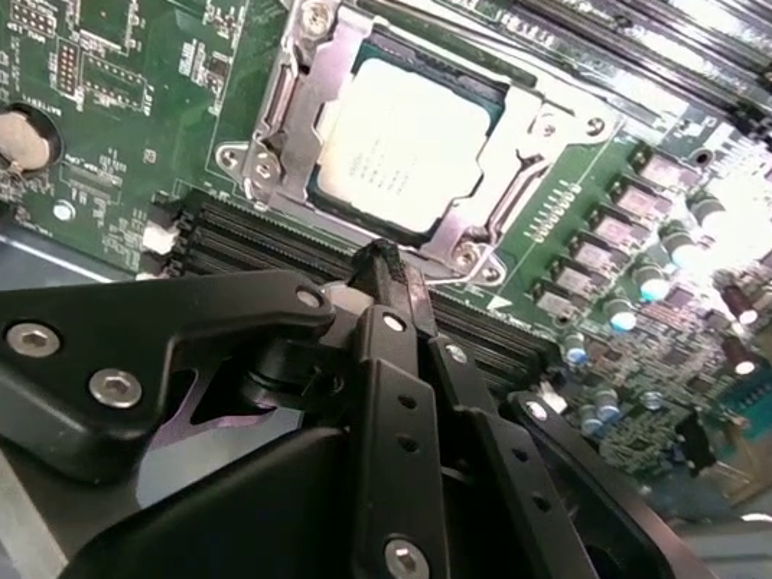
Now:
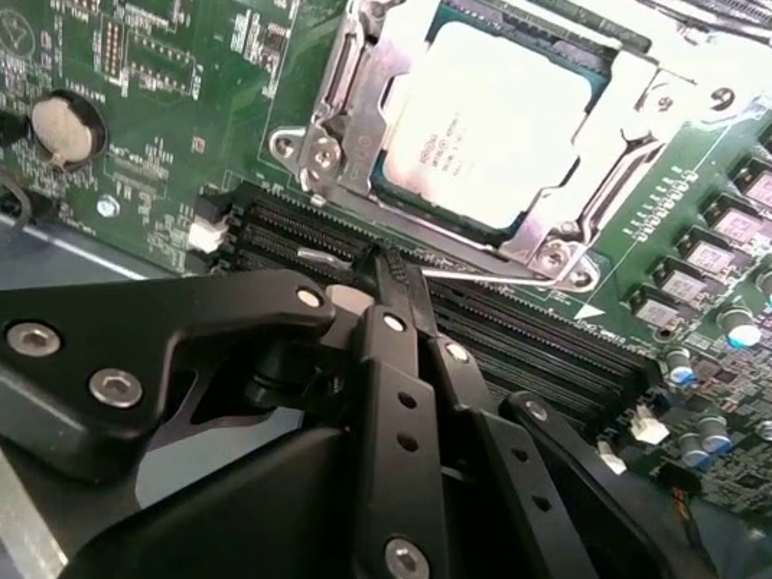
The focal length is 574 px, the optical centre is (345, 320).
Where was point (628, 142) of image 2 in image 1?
[522, 160]
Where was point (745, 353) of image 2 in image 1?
[627, 335]
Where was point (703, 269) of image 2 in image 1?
[588, 265]
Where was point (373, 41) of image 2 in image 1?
[305, 71]
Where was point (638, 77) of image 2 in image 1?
[527, 108]
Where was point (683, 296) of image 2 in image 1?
[573, 288]
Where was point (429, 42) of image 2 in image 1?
[353, 74]
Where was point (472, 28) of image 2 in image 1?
[389, 64]
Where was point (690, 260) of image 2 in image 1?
[577, 258]
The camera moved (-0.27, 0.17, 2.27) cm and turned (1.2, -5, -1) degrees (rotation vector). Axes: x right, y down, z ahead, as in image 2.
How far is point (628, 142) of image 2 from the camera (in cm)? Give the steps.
In image 1: (522, 160)
Lens distortion: small
Without the rotation = (522, 160) rotated by (-1.2, 5, 1) degrees = (580, 172)
Disparity in x = 580 - 628 = -48 px
Pixels from centre = 580 - 345 = 235 px
Depth = (focal length * move right - pixels from centre * move ahead) / disparity = (574 * (-0.27) - 235 * 2.27) / (-48) = (-154.98 - 533.45) / (-48) = -688.43 / (-48) = 14.3 cm
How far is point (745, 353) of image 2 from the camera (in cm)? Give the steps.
In image 1: (627, 335)
Lens distortion: small
Without the rotation = (627, 335) rotated by (-1.2, 5, 1) degrees = (692, 354)
Disparity in x = 692 - 745 = -53 px
Pixels from centre = 692 - 345 = 347 px
Depth = (focal length * move right - pixels from centre * move ahead) / disparity = (574 * (-0.27) - 347 * 2.27) / (-53) = (-154.98 - 787.69) / (-53) = -942.67 / (-53) = 17.8 cm
